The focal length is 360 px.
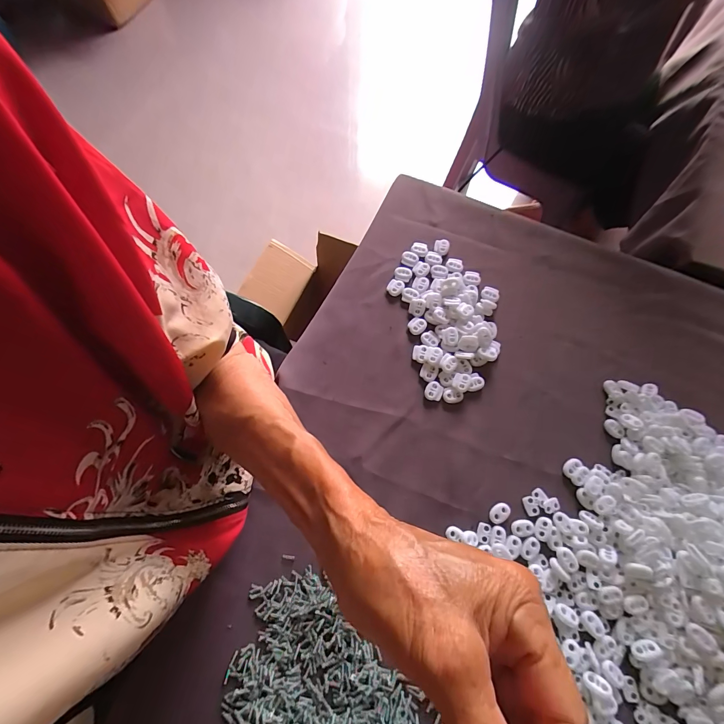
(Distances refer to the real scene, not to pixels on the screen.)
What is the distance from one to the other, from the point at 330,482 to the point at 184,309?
148 millimetres

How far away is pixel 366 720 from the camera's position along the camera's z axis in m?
0.305

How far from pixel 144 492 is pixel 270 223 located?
3.374 feet

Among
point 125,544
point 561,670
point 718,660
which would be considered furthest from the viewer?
point 718,660

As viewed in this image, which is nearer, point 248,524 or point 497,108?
point 248,524

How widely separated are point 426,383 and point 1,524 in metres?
0.347

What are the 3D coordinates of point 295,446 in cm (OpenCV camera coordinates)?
(-4.0, 5.1, 21.5)

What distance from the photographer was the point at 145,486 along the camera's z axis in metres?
0.272

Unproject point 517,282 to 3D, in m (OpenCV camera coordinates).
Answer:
(0.197, -0.101, 0.456)

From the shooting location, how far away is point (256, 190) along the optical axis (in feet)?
3.678

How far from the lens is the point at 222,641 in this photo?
0.324 metres

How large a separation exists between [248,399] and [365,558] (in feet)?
0.463

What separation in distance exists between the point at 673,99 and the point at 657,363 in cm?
56.3

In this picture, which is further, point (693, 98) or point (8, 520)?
point (693, 98)

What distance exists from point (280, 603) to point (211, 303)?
0.279 metres

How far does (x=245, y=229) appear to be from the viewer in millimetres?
1236

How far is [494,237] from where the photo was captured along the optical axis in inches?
18.71

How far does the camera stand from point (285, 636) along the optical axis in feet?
1.067

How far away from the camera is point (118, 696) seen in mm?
297

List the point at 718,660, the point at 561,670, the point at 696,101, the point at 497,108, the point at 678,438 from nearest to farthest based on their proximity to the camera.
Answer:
1. the point at 561,670
2. the point at 718,660
3. the point at 678,438
4. the point at 696,101
5. the point at 497,108

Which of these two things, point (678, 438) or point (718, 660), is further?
point (678, 438)

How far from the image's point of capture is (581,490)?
0.371 metres

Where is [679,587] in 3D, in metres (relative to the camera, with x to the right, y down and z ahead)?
(0.289, 0.205, 0.328)
